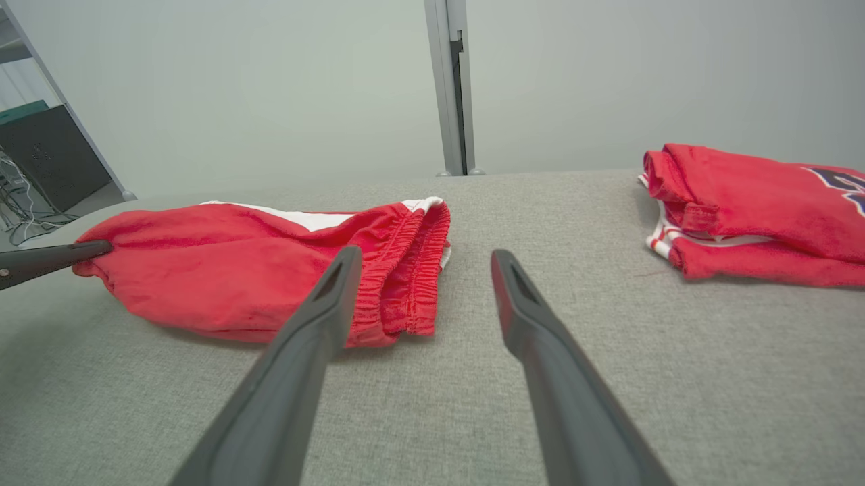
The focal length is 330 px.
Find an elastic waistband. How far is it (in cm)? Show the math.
Pixel: (406, 269)
Opposite edges: (389, 344), (415, 211)
Span in pixels = √((415 - 389)² + (344 - 211)²) = 136 px
Real span ≈ 8.8 cm
Depth = focal length × real span / span in pixels = 330 × 8.8 / 136 = 21.4 cm
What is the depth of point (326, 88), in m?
0.656
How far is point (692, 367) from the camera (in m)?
0.166
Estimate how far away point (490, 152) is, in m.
0.676
